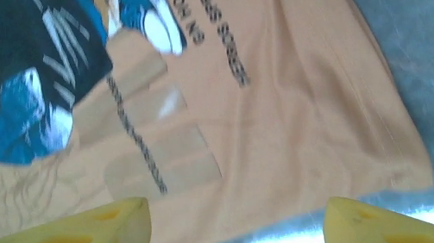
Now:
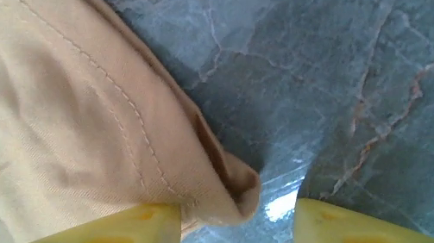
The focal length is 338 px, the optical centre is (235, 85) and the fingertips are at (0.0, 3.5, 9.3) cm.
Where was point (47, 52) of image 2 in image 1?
[333, 71]
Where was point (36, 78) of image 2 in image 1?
[324, 82]
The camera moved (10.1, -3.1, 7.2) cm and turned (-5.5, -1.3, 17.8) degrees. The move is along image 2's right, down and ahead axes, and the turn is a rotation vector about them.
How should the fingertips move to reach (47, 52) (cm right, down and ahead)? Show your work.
Match in image 1: (333, 71)
Lens distortion: small
Corrected for the turn = (333, 71) rotated by (5.5, 1.3, -17.8) degrees = (328, 7)
Disparity in x = 328 − 47 = 281 px
Pixels from centre = 328 − 235 = 93 px
Depth = (focal length × move right − pixels from centre × move ahead) / disparity = (338 × 10.1 − 93 × 7.2) / 281 = (3413.8 − 669.6) / 281 = 2744.2 / 281 = 9.8 cm
Right of the camera = (x − centre x) × depth / focal length = (47 − 235) × 9.8 / 338 = -5.5 cm
Down from the camera = (y − centre y) × depth / focal length = (52 − 85) × 9.8 / 338 = -1.0 cm
Offset = (right, down, depth) − fingertips = (-5.5, -1.0, 9.8) − (0.0, 3.5, 9.3) = (-5.5, -4.5, 0.5) cm
If I closed now, would that point be between the fingertips? no
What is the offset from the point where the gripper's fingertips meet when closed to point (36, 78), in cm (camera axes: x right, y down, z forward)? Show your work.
Match in image 1: (324, 82)
Lens distortion: small
Corrected for the turn = (324, 82) rotated by (5.5, 1.3, -17.8) degrees = (323, 21)
Disparity in x = 323 − 36 = 287 px
Pixels from centre = 323 − 235 = 88 px
Depth = (focal length × move right − pixels from centre × move ahead) / disparity = (338 × 10.1 − 88 × 7.2) / 287 = (3413.8 − 633.6) / 287 = 2780.2 / 287 = 9.7 cm
Right of the camera = (x − centre x) × depth / focal length = (36 − 235) × 9.7 / 338 = -5.7 cm
Down from the camera = (y − centre y) × depth / focal length = (78 − 85) × 9.7 / 338 = -0.2 cm
Offset = (right, down, depth) − fingertips = (-5.7, -0.2, 9.7) − (0.0, 3.5, 9.3) = (-5.7, -3.7, 0.4) cm
If I closed now, would that point be between the fingertips? no
